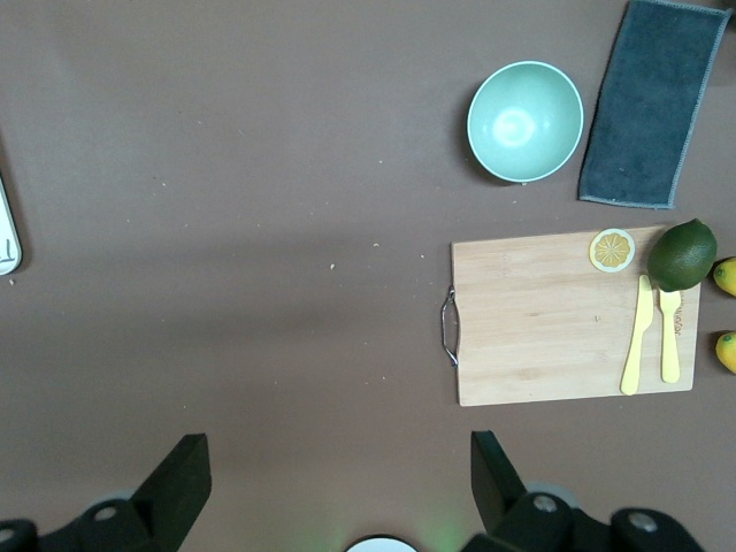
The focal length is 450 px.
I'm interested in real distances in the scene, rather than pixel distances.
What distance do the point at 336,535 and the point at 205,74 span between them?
2.305 feet

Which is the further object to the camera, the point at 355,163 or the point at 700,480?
the point at 700,480

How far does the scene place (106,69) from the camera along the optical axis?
557 mm

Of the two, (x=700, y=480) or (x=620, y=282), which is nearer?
(x=620, y=282)

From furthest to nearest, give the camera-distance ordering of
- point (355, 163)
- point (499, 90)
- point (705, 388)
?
point (705, 388) → point (355, 163) → point (499, 90)

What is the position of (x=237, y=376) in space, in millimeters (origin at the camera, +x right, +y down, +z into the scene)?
(-194, 144, 648)

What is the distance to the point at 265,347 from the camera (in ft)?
2.090

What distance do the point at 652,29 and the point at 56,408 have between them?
3.153 feet

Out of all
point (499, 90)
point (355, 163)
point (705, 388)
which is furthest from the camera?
point (705, 388)

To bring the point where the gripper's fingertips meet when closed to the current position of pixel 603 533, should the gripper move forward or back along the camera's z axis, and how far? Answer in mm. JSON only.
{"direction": "back", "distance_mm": 64}

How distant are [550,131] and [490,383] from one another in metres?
0.343

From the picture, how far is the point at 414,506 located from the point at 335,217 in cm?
46.2

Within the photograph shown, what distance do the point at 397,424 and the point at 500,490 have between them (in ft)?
1.866

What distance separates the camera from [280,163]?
0.579 metres

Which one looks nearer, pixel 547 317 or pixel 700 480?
pixel 547 317

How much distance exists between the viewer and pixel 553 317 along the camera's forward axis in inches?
23.77

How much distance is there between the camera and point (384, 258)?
604mm

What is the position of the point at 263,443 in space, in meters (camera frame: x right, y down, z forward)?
(-0.162, 0.251, 0.672)

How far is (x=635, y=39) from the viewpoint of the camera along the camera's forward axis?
52.9cm

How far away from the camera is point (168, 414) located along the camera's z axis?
2.181ft

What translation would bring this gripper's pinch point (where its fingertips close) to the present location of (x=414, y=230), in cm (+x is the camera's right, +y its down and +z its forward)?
(6.9, -12.3, 43.1)

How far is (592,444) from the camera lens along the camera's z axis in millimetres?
656

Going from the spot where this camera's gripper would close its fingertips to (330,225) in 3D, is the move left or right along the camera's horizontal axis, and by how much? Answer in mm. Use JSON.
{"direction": "left", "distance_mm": 42}

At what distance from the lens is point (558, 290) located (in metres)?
0.595

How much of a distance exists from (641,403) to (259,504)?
59.7cm

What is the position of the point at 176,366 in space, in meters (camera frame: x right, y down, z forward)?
(-0.283, 0.129, 0.646)

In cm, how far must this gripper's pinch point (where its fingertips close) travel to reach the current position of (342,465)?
56.2
